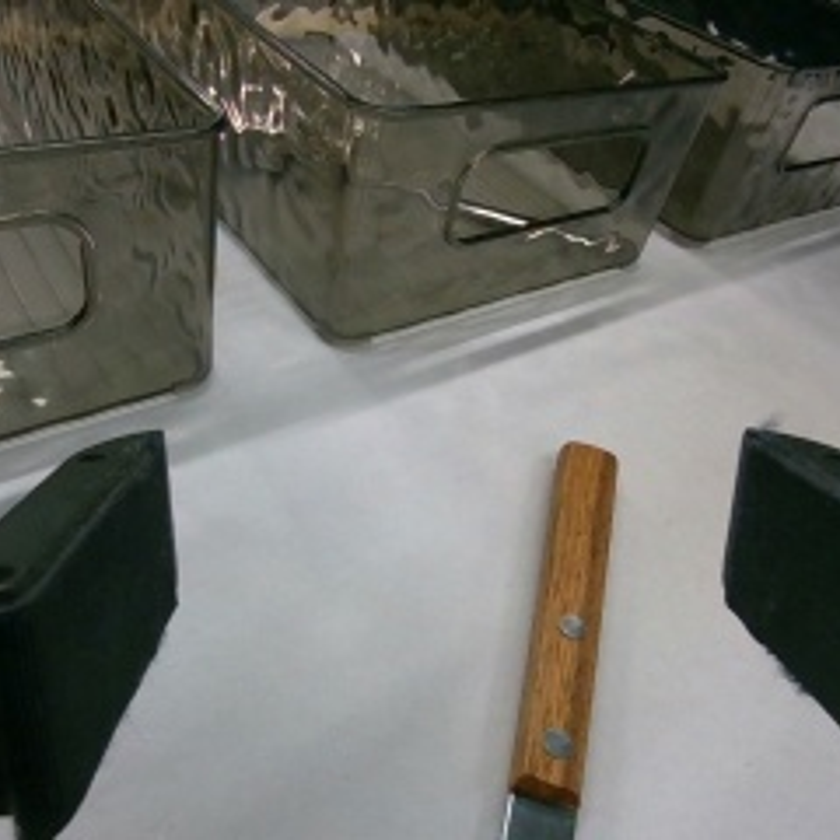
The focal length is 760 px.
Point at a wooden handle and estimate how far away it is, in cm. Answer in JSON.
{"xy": [547, 757], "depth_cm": 14.5}
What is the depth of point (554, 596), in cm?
17.3
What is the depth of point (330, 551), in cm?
18.4
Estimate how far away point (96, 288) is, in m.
0.175
